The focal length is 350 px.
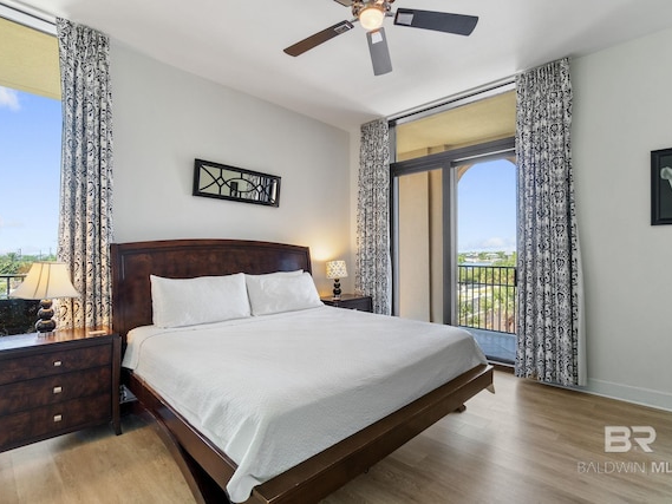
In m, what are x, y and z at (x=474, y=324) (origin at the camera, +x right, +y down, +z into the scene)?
(1.89, 0.99, 4.73)

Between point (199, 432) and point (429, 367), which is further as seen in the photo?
point (429, 367)

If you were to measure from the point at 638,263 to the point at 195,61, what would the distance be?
4.25m

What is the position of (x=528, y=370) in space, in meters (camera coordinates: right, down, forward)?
(1.84, 1.13, 3.28)

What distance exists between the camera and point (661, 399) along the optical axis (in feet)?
8.87

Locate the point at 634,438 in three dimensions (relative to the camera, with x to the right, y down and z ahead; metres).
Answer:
(2.01, 1.25, 2.29)

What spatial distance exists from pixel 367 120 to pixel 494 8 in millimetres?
2329

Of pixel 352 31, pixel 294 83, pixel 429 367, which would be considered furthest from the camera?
pixel 294 83

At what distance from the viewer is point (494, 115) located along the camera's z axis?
12.5ft

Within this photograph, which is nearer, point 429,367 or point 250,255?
point 429,367

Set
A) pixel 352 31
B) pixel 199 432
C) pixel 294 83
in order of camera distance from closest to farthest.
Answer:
1. pixel 199 432
2. pixel 352 31
3. pixel 294 83

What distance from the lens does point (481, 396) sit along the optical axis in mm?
3047

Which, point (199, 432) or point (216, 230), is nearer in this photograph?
point (199, 432)

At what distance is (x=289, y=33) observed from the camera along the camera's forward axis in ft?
9.16

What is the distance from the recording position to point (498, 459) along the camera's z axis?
2.08 metres

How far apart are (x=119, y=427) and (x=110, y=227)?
1.51 metres

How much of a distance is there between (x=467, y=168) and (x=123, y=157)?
356cm

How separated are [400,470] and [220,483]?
1.04 metres

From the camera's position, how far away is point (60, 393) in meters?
2.24

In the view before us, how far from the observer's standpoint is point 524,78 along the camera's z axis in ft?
10.9

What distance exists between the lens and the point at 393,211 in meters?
4.70

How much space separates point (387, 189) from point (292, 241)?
140cm

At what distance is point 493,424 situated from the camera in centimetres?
252
